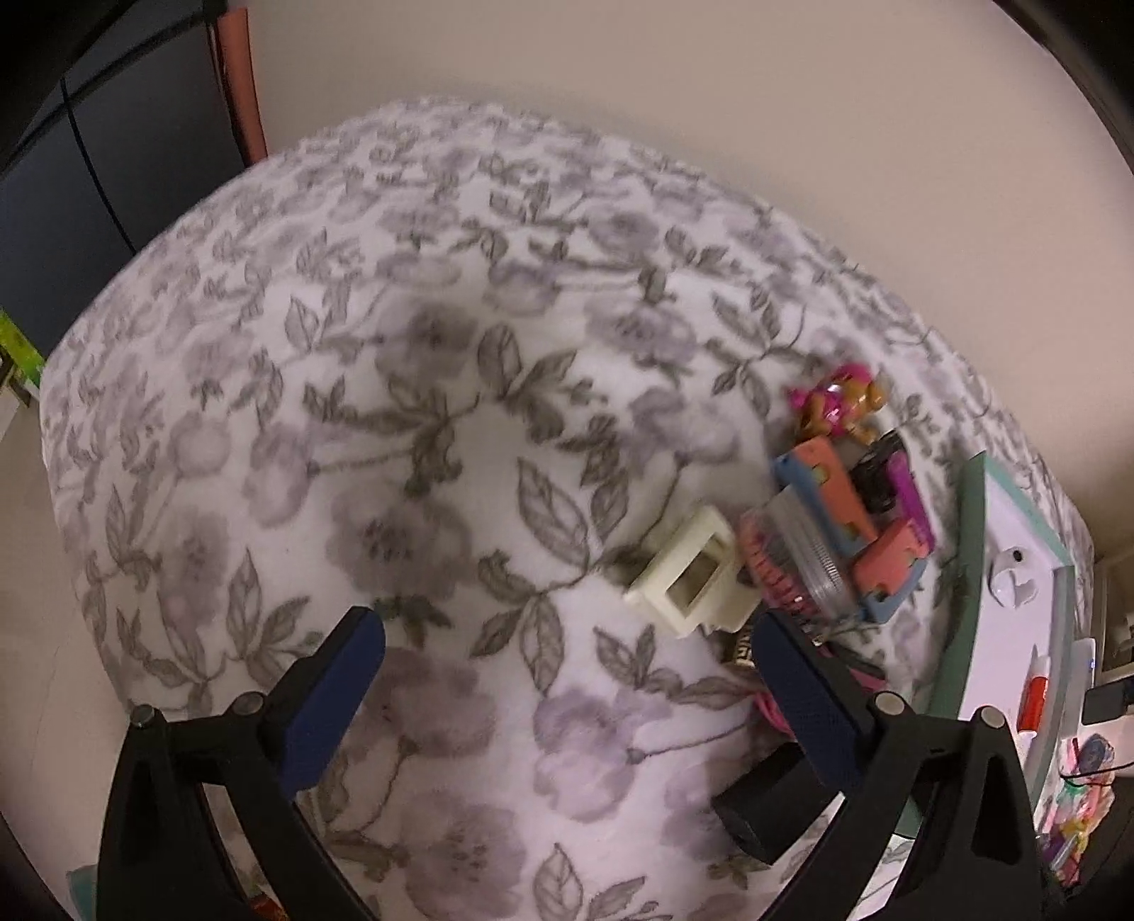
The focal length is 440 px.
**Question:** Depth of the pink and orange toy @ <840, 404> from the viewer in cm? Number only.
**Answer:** 22.8

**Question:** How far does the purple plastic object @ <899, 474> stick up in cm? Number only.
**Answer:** 3.6

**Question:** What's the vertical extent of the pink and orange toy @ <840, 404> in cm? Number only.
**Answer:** 3.3

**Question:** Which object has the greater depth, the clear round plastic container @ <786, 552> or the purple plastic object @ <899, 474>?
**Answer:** purple plastic object

